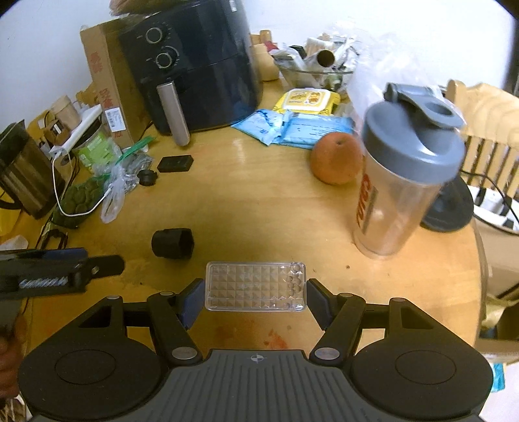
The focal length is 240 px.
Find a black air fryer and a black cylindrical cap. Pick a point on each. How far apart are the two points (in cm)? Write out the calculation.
Black air fryer: pixel (195, 46), depth ~ 33.2 cm
Black cylindrical cap: pixel (174, 243), depth ~ 29.7 cm
Gap across the image ~ 33.8 cm
Depth gap = 33.2 - 29.7 = 3.5 cm
Straight-line distance = sqrt(gap across the image**2 + depth gap**2) = sqrt(33.8**2 + 3.5**2) = 34.0 cm
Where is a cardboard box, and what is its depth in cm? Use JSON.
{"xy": [121, 101], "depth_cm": 41.7}
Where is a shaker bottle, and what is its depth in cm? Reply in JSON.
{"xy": [415, 148], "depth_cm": 13.6}
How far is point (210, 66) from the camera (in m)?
0.372
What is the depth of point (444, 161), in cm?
13.0
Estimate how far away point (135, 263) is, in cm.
33.9
